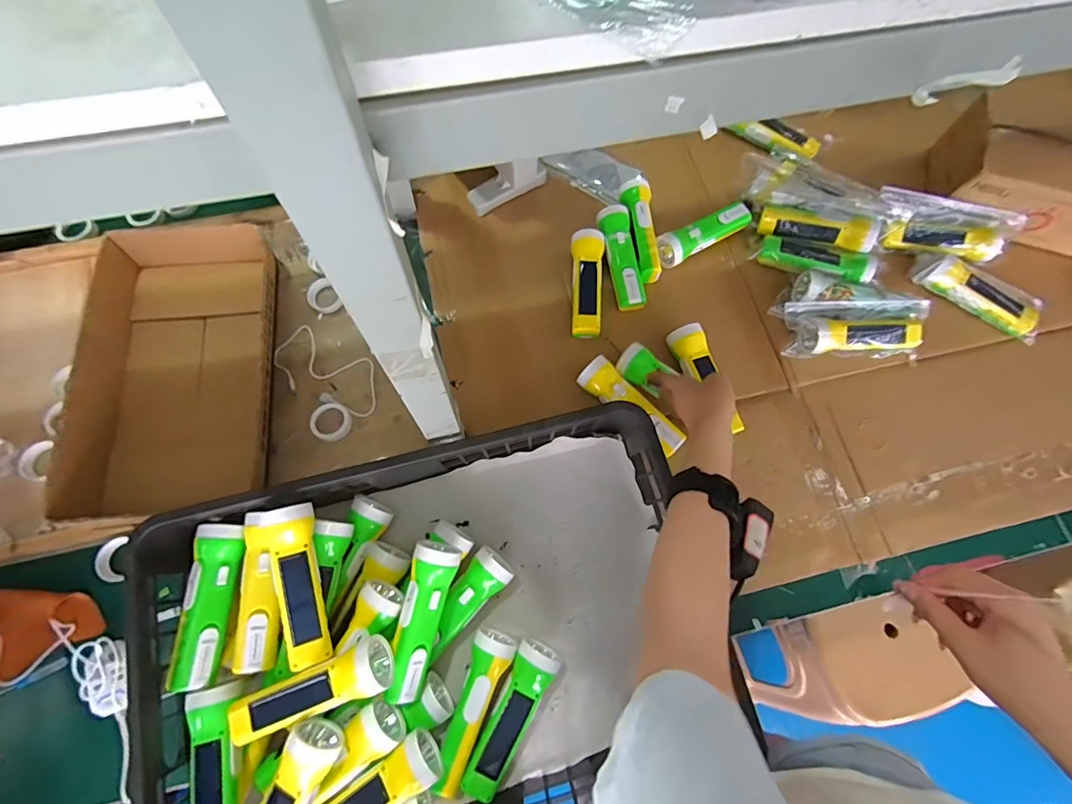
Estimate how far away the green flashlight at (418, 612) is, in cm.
54.0
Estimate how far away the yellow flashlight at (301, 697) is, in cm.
50.2
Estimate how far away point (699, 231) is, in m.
0.761
